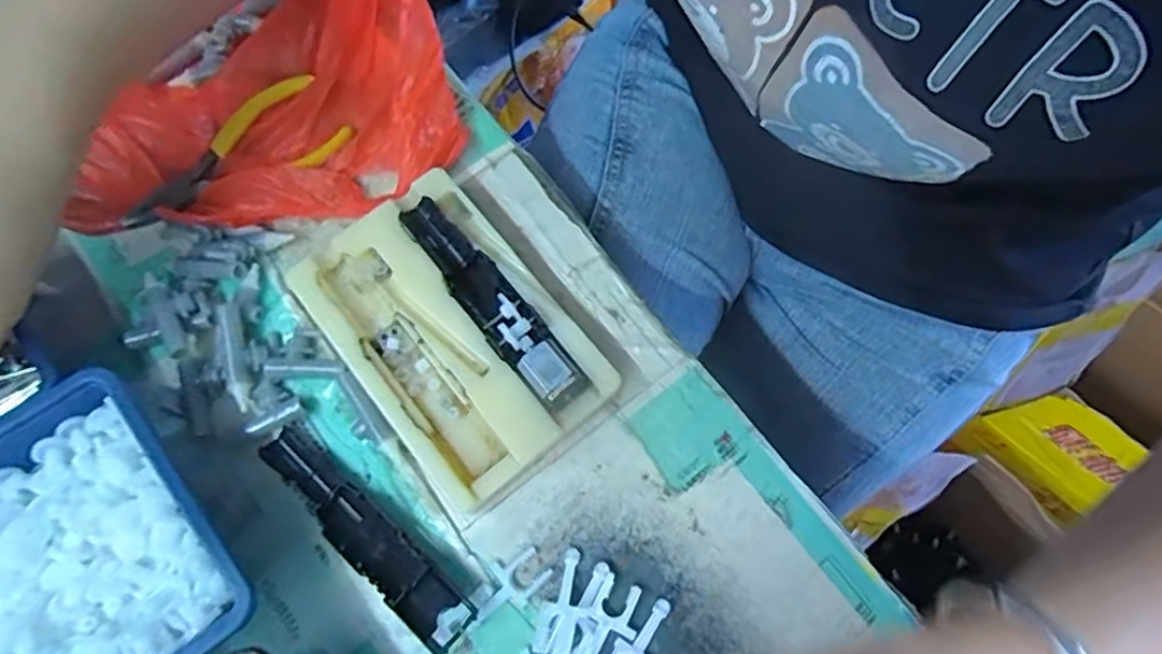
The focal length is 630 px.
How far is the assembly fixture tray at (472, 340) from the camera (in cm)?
28.7
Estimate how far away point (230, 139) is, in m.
0.311
